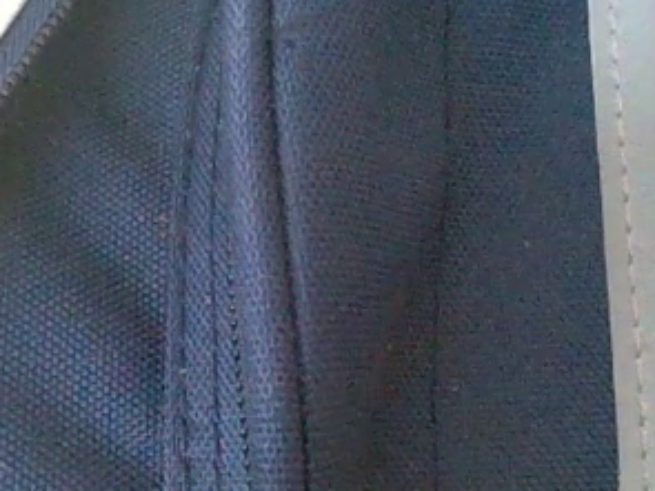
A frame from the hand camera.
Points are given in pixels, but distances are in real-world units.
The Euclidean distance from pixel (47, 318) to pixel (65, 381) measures 0.8 centimetres.
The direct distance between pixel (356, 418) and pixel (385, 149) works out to 3.2 centimetres.
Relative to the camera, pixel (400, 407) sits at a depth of 10.0 centimetres.
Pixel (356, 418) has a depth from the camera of 9.0 centimetres.
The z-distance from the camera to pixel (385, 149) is 10.3 centimetres.
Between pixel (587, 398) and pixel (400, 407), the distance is 2.3 centimetres.
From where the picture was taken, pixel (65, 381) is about 10.1 centimetres away.
